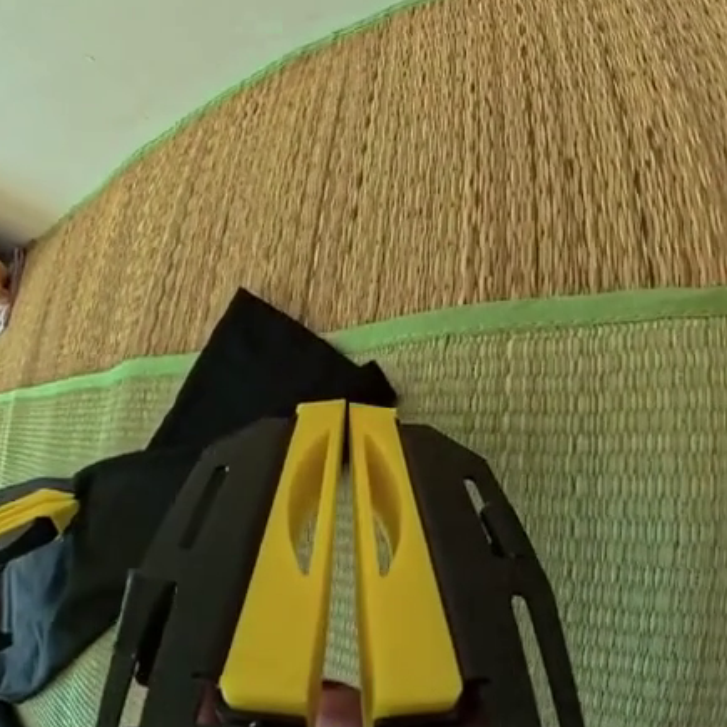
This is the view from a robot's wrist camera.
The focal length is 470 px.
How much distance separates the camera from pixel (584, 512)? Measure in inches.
Somewhere near 5.4 in.
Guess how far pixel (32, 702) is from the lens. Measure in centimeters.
About 28.3 cm.
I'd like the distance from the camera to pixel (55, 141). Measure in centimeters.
The depth is 43.8 cm.
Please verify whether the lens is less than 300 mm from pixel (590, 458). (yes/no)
yes
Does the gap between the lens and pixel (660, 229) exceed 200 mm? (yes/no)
no
